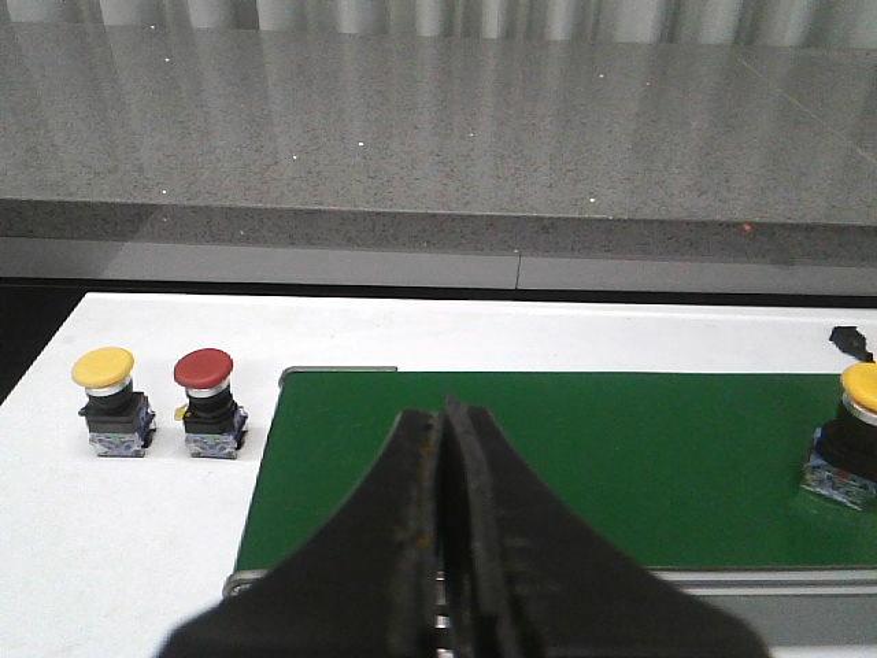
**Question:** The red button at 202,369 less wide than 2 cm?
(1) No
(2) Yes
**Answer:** 1

